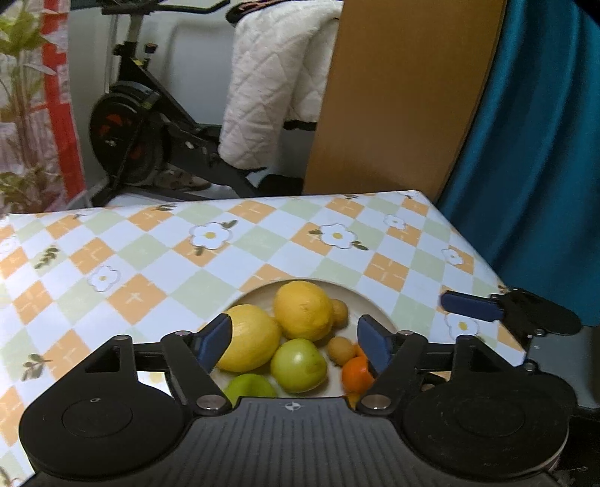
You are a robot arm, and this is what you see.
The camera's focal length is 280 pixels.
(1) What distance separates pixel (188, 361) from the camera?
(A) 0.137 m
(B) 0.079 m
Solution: B
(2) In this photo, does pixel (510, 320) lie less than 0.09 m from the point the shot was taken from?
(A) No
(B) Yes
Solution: A
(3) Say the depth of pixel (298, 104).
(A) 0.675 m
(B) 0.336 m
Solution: A
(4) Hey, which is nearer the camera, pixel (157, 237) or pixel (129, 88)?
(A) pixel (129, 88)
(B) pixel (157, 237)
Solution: B
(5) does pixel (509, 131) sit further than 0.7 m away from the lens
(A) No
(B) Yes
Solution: A
